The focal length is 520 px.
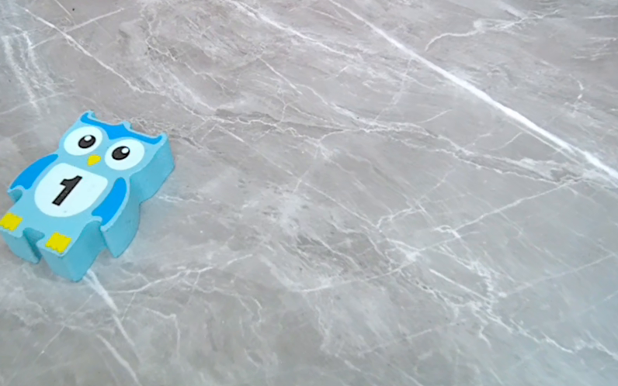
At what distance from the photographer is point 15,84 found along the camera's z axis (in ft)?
0.909

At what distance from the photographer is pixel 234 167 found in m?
0.238

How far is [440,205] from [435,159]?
2.6 centimetres

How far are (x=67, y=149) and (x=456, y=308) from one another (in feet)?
0.558

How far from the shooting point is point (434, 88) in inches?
10.78

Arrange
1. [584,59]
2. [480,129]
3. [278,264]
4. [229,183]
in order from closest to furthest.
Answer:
1. [278,264]
2. [229,183]
3. [480,129]
4. [584,59]

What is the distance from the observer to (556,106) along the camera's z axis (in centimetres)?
26.6

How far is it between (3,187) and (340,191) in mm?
155

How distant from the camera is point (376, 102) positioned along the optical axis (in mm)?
267

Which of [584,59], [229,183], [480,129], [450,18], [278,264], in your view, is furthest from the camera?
[450,18]

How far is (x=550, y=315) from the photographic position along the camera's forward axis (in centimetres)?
19.6

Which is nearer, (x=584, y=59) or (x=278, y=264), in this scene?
(x=278, y=264)

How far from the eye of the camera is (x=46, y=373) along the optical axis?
0.576 ft

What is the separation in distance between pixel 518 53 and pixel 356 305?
172 millimetres

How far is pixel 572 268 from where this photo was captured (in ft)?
0.681

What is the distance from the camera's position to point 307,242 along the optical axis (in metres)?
0.213

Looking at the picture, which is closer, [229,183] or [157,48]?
[229,183]

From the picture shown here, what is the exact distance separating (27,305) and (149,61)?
150mm

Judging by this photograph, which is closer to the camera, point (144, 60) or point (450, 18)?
point (144, 60)

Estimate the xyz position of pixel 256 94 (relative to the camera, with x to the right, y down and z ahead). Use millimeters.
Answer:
(-29, -49, 272)

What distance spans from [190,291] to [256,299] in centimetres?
2.6

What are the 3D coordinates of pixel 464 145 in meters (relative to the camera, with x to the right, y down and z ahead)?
(0.069, -0.021, 0.248)

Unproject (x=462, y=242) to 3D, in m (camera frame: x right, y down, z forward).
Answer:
(0.058, 0.018, 0.214)
